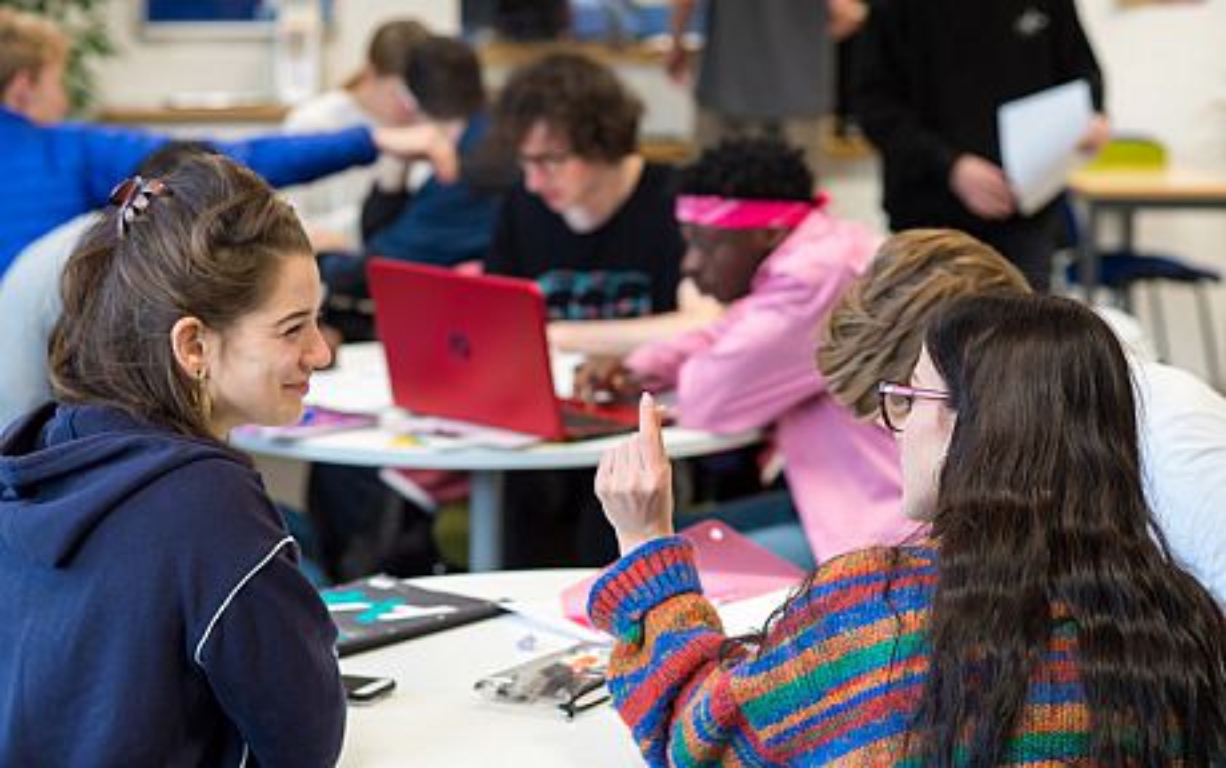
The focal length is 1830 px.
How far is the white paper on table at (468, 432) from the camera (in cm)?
299.8
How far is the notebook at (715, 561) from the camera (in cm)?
226.4
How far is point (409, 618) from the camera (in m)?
2.104
